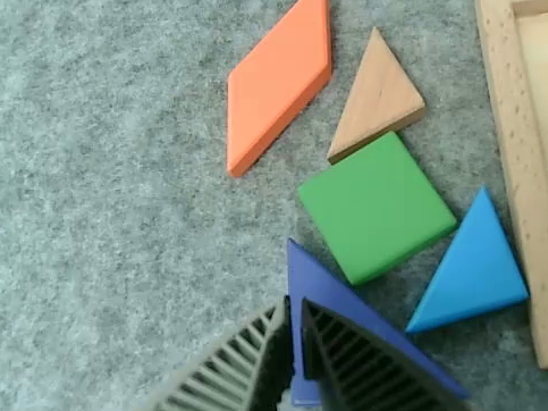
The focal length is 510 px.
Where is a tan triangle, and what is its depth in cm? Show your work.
Location: (374, 100)
Opposite edges: (349, 94), (418, 118)
Apparent size = √((418 - 349)² + (118 - 94)²) = 73 px
Real size ≈ 2.3 cm
Distance from the camera = focal length · real size / apparent size = 510 · 2.3 / 73 = 16.1 cm
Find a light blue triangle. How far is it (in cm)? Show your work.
Location: (473, 261)
Opposite edges: (443, 258), (522, 300)
Apparent size = √((522 - 443)² + (300 - 258)²) = 89 px
Real size ≈ 2.3 cm
Distance from the camera = focal length · real size / apparent size = 510 · 2.3 / 89 = 13.2 cm
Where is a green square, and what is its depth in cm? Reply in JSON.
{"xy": [374, 207], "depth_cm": 14.8}
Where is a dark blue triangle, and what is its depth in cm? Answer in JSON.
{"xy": [339, 300], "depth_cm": 13.5}
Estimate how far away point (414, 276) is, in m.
0.15
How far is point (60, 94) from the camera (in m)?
0.19
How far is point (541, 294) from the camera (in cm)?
13.8
